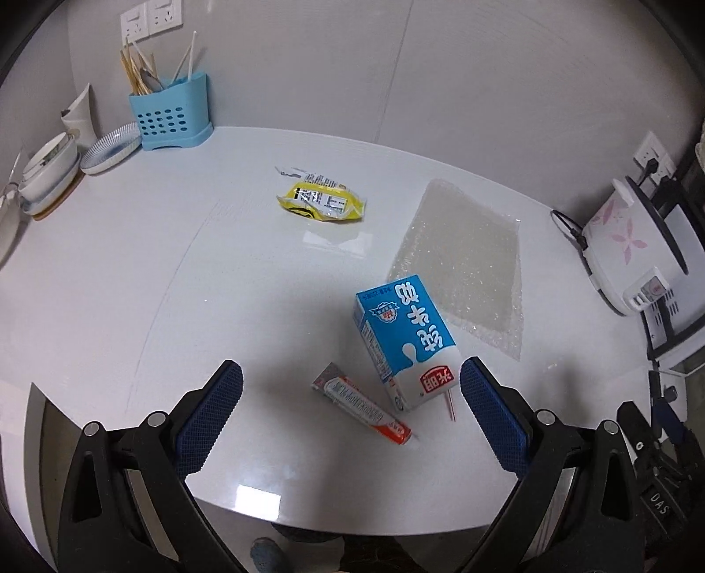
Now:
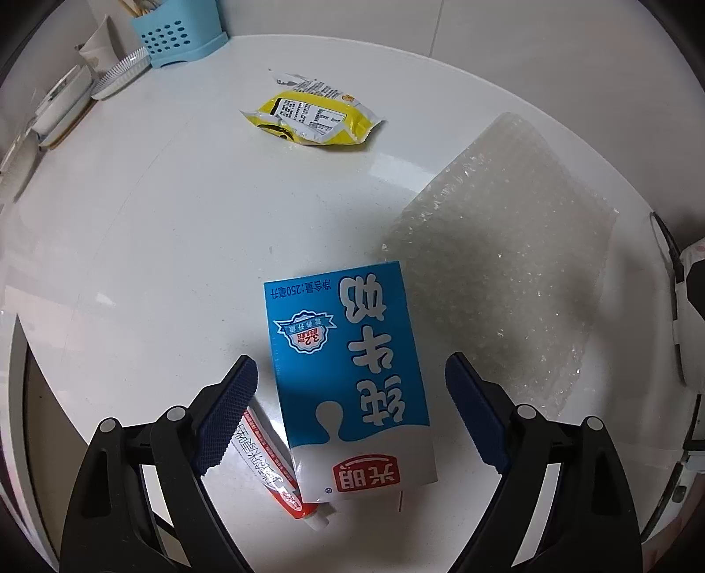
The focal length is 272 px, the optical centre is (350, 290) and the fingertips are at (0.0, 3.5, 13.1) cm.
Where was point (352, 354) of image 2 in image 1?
[410, 319]
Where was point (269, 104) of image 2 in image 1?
[292, 192]
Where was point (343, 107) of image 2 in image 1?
[343, 194]
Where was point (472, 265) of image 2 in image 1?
[441, 275]
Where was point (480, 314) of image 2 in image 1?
[453, 298]
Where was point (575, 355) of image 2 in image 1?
[516, 310]
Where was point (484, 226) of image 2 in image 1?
[441, 252]
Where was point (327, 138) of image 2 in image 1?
[344, 215]
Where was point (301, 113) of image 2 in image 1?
[316, 199]
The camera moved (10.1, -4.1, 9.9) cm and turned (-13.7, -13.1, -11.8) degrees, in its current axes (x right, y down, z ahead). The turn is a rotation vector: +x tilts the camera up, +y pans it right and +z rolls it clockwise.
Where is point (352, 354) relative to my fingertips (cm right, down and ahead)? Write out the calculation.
Same point in image 1: (410, 319)
Lens distortion: small
With the camera's turn undone = (410, 319) rotated by (13.7, 13.1, 11.8) degrees = (478, 273)
Disparity in x = 478 - 352 = 126 px
Pixels from centre = 478 - 350 = 128 px
Depth = (focal length × move right - pixels from centre × move ahead) / disparity = (272 × 10.1 - 128 × 9.9) / 126 = (2747.2 - 1267.2) / 126 = 1480 / 126 = 11.7 cm
Right of the camera = (x - centre x) × depth / focal length = (352 - 350) × 11.7 / 272 = 0.1 cm
Down from the camera = (y - centre y) × depth / focal length = (354 - 290) × 11.7 / 272 = 2.8 cm
Offset = (right, down, depth) - fingertips = (0.1, 2.8, 11.7) - (0.0, 3.5, 13.1) = (0.1, -0.7, -1.4) cm
Would closing now pinch that exact spot? maybe
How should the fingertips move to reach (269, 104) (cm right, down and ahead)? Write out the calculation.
Same point in image 1: (292, 192)
Lens distortion: too large to triangulate
Depth by eye ≈ 18.4 cm
Right of the camera ≈ -6.9 cm
Down from the camera ≈ -15.8 cm
Offset = (right, down, depth) - fingertips = (-6.9, -15.8, 18.4) - (0.0, 3.5, 13.1) = (-6.9, -19.3, 5.3) cm
Would closing now pinch that exact spot? no
